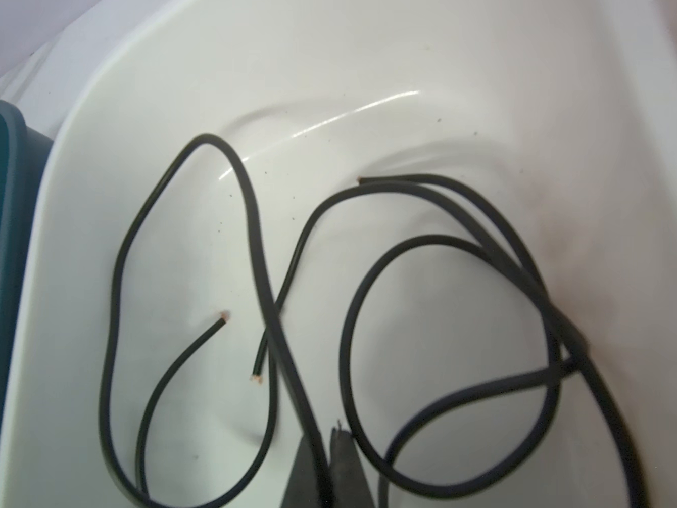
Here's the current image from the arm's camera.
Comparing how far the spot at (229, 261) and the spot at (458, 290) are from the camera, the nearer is the spot at (458, 290).
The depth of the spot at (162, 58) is 4.4 in.
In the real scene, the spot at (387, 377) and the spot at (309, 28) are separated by 4.3 in, point to point.
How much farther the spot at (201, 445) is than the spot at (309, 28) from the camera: 1.3 in.
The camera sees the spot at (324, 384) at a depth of 4.9 in.
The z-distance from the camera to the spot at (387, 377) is 4.5 in.
